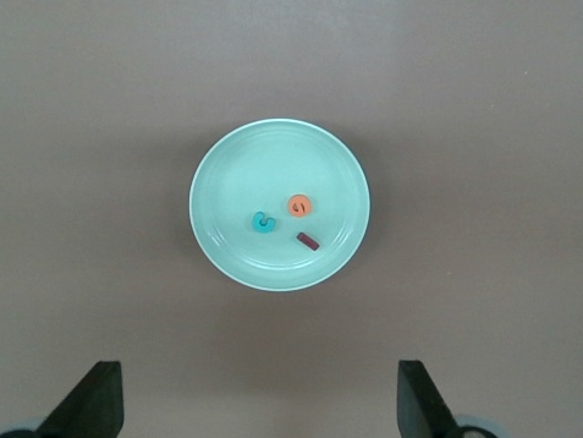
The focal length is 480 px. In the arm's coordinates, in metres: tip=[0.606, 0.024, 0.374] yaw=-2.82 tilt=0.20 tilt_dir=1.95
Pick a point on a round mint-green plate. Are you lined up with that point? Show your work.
Round mint-green plate: at (269, 162)
Spot straight below the gripper: (276, 150)
Gap right in the image ≈ -0.009 m
Gap up in the image ≈ -0.013 m
Image right, in the arm's axes = (cos(yaw), sin(yaw)) = (cos(-2.82), sin(-2.82)) = (-0.949, -0.316)
Image up, in the arm's axes = (-sin(yaw), cos(yaw)) = (0.316, -0.949)
Move = gap right · image right + gap up · image up = -0.009 · (-0.949, -0.316) + (-0.013) · (0.316, -0.949) = (0.004, 0.015) m
Target = tip + move = (0.606, 0.024) + (0.004, 0.015) = (0.610, 0.039) m
Distance to move = √(0.004² + 0.015²) = 0.016 m
Lined up (within 0.02 m)? 0.016 < 0.02, so yes
